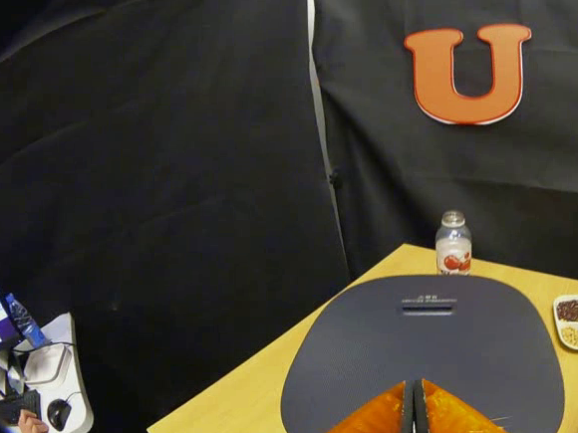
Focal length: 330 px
Is the point at (267, 412) less than 20 cm out from the lens?
a) Yes b) No
-> b)
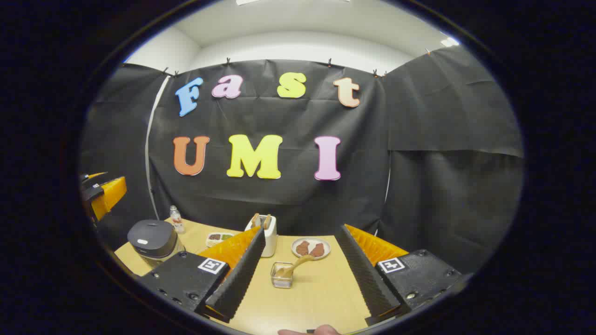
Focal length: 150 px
Is the white toaster at pixel (268, 232) less than 20 cm out from the lens?
a) No b) Yes
-> a)
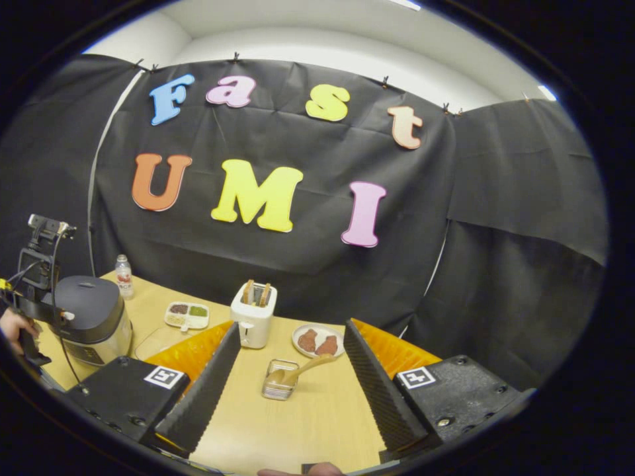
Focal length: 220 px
Is the divided bean dish at pixel (186, 314) less than 30 cm out from the lens?
a) No b) Yes
-> a)
